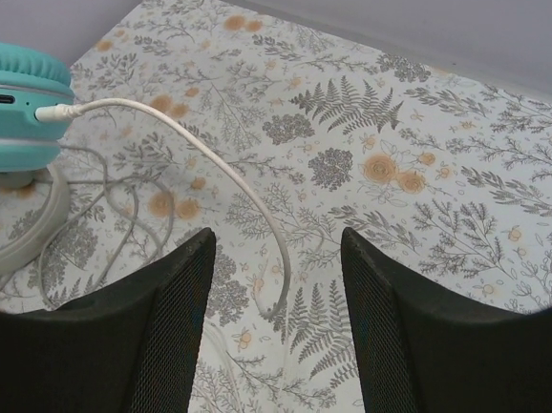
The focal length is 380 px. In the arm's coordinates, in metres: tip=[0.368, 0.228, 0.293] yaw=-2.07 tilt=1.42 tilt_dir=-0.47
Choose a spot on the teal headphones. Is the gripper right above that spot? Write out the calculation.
Teal headphones: pixel (19, 79)
Spot straight below the gripper: (335, 345)
Error right in the picture: about -0.098 m
Error up in the picture: about 0.056 m
Picture right, in the arm's axes = (cos(yaw), sin(yaw)) = (cos(-2.07), sin(-2.07)) = (-0.479, -0.878)
Picture up, in the arm's axes = (-sin(yaw), cos(yaw)) = (0.878, -0.479)
Move = error right * picture right + error up * picture up = -0.098 * (-0.479, -0.878) + 0.056 * (0.878, -0.479) = (0.096, 0.059) m
Target = tip + move = (0.368, 0.228) + (0.096, 0.059) = (0.464, 0.287) m
Length of the move = sqrt(0.096^2 + 0.059^2) = 0.113 m
Lined up (within 0.02 m)? 0.113 >= 0.02, so no
